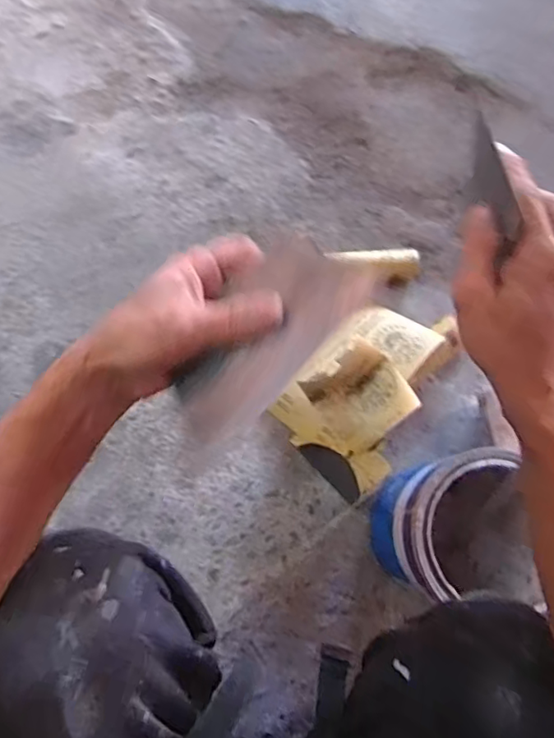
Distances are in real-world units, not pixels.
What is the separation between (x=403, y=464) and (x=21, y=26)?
0.90 m

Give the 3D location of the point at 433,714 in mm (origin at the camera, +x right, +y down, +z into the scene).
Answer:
(99, 219, 385)

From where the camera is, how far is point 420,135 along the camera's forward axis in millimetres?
923

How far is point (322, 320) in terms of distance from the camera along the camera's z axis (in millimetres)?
307

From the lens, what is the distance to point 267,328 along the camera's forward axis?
1.046ft

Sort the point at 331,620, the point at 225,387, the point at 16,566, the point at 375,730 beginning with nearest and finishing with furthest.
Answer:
the point at 225,387 → the point at 16,566 → the point at 375,730 → the point at 331,620

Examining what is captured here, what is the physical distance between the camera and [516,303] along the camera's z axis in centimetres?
34.1

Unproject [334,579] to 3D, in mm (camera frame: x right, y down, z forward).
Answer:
(72, 261, 743)

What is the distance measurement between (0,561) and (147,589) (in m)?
0.09

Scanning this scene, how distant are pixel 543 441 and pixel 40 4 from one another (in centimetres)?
101.6

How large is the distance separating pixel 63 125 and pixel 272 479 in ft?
2.05

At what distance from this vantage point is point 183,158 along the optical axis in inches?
35.11

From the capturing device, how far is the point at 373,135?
927 mm

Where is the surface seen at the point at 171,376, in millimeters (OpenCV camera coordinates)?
(-65, 4, 360)

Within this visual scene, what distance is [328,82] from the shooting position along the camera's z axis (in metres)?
0.94

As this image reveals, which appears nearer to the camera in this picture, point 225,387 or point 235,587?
point 225,387

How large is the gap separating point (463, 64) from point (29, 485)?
0.91 metres

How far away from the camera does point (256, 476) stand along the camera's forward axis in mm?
772

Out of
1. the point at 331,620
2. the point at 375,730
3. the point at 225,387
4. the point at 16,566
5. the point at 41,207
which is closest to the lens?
the point at 225,387

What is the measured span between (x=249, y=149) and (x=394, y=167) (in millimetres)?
234

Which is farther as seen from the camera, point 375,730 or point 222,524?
point 222,524

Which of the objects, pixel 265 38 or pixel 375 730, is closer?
pixel 375 730

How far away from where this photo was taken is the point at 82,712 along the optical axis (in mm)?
339
